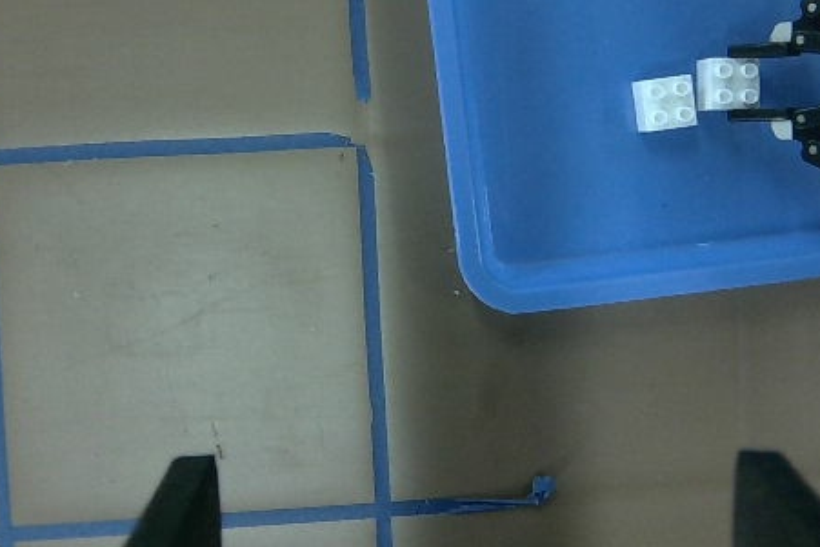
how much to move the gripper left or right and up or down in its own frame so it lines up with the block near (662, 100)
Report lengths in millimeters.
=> 137 to the right, 53 up
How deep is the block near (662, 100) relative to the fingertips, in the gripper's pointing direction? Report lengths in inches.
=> 14.6
